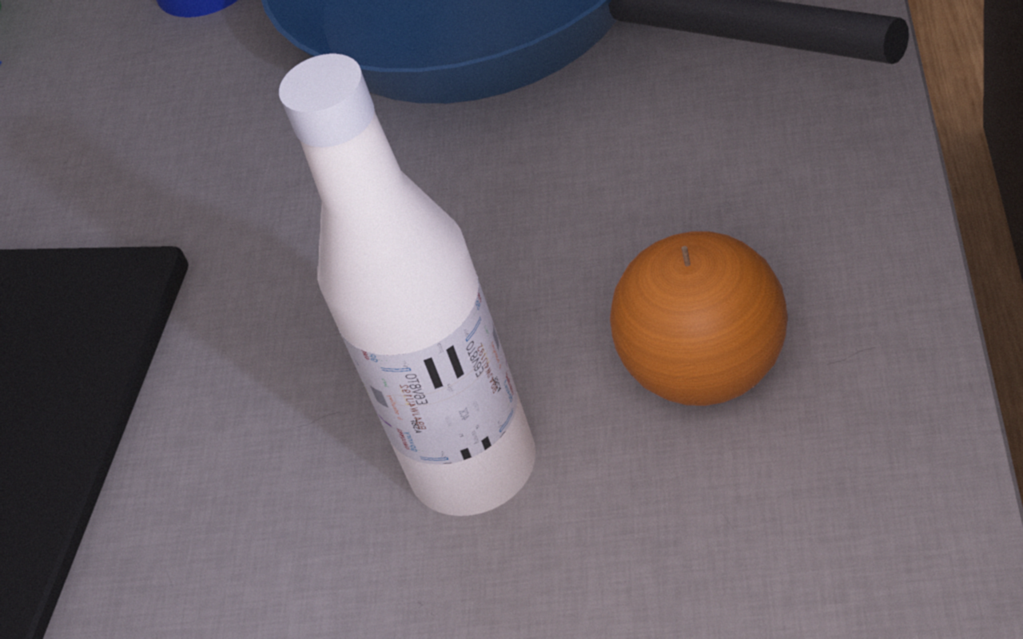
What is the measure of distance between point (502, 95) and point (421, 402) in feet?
0.95

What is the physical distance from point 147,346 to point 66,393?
4.6 centimetres

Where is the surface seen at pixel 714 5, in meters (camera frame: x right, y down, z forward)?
(0.103, -0.160, 0.823)

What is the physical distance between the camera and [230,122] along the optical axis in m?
0.94

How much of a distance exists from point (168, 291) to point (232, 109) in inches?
5.93

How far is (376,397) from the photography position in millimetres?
669

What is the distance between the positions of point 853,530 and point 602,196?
238 millimetres

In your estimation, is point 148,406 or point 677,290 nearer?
point 677,290

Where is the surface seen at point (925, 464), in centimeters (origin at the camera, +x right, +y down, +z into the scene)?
(17.5, 6.2, 68.6)

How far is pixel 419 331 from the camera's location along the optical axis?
627 millimetres

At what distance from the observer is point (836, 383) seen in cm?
72.4

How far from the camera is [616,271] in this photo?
0.80 metres

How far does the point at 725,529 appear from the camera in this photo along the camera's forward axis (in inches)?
27.03

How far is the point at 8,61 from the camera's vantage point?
1.02 metres

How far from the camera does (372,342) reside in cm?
63.2

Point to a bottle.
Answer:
(408, 302)

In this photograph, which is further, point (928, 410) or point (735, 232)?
point (735, 232)

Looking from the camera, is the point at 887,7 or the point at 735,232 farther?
the point at 887,7
